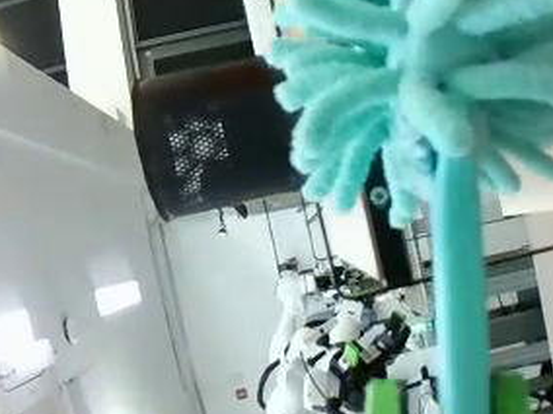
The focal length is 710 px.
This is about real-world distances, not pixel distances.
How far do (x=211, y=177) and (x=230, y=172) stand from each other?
1.1 centimetres

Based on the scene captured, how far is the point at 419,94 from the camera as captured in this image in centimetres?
12.6

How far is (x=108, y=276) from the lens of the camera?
5.119m

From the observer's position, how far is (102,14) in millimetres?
5761

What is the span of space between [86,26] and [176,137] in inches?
228.72

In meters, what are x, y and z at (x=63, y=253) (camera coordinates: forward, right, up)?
(4.334, -1.347, -0.285)

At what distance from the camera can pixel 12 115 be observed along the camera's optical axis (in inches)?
156.44

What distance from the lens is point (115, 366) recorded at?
188.63 inches

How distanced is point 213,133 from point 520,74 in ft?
0.819

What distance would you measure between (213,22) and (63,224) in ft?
9.365

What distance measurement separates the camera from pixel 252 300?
663.2 cm

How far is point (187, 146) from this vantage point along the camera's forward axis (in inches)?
14.21

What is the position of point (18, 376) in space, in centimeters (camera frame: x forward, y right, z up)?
(328.2, -128.4, -81.7)

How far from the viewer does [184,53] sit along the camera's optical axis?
6506 millimetres

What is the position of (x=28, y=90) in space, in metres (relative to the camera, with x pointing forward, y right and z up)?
(4.301, -1.586, 0.740)

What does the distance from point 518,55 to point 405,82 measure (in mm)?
23

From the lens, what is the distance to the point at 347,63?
5.55 inches

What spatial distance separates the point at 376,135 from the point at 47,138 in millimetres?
4644
